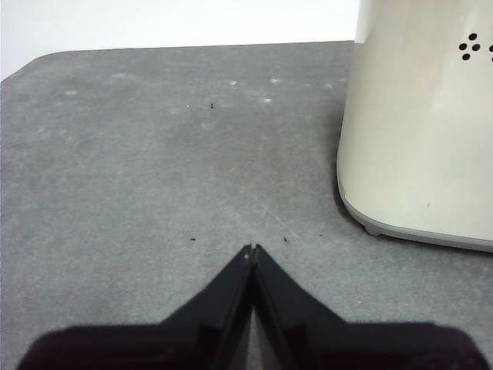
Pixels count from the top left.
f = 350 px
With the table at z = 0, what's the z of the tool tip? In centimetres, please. 10.0
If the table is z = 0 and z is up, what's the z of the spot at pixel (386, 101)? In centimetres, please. 11.0
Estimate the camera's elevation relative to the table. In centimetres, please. 19.8
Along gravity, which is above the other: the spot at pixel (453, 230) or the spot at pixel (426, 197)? spot at pixel (426, 197)
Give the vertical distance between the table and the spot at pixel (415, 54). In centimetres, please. 13.8
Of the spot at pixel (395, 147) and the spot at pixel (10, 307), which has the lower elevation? spot at pixel (10, 307)
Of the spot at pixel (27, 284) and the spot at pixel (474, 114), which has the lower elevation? spot at pixel (27, 284)
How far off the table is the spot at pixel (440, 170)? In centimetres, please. 7.4
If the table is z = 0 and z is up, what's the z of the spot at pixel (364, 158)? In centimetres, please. 6.6
